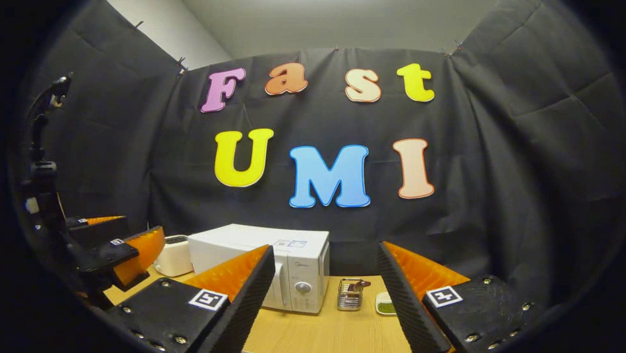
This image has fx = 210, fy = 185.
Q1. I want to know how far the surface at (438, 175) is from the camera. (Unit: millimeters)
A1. about 778 millimeters

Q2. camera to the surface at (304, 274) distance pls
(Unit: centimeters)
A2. about 45.7 centimeters

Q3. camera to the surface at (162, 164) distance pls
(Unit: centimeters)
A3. about 96.6 centimeters

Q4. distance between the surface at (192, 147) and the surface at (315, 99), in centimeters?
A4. about 71.2 centimeters

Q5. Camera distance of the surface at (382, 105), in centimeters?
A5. about 87.8 centimeters

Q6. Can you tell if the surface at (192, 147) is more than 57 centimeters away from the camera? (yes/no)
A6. yes

